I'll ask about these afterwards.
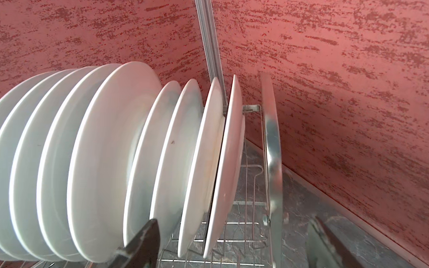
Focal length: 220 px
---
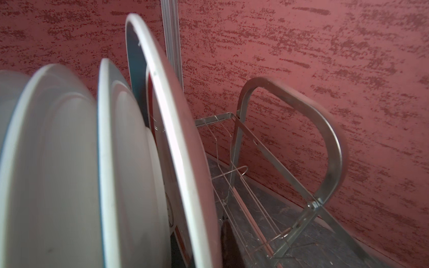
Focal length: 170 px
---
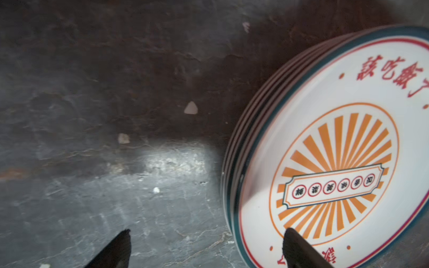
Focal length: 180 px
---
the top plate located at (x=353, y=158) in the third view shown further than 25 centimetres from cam no
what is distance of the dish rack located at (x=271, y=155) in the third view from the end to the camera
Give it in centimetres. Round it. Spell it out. eighteen centimetres
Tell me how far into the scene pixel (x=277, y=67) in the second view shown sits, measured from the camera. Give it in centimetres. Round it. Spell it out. forty centimetres
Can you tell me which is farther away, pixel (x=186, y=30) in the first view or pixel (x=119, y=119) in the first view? pixel (x=186, y=30) in the first view
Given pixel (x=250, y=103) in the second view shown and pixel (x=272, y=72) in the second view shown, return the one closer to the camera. pixel (x=272, y=72) in the second view shown
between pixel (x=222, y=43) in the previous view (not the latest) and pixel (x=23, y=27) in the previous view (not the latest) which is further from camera pixel (x=222, y=43) in the previous view (not the latest)
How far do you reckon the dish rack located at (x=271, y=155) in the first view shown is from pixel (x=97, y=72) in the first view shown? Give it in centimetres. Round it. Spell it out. eighteen centimetres
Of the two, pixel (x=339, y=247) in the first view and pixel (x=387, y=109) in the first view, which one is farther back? pixel (x=387, y=109) in the first view
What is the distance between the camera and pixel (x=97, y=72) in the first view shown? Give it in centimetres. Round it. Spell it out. twenty-one centimetres
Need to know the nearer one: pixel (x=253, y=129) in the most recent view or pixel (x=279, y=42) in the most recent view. pixel (x=253, y=129) in the most recent view
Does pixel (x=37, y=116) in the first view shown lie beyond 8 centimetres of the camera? yes
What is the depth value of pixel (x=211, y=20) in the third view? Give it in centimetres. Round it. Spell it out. eleven centimetres
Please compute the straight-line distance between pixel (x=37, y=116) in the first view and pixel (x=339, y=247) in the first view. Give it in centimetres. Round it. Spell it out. twenty-one centimetres
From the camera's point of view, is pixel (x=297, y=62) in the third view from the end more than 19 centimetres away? yes
